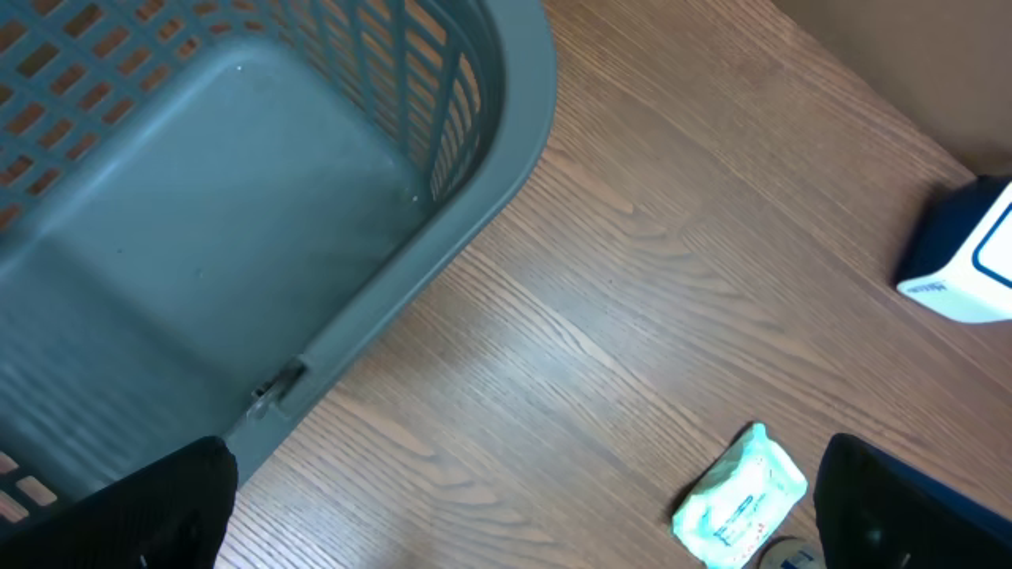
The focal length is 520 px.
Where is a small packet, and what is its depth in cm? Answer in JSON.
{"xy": [747, 492], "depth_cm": 45.0}
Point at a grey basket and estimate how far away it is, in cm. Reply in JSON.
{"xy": [269, 149], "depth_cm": 43.9}
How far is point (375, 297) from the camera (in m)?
0.171
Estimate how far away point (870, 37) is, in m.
0.488
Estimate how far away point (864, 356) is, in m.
0.496
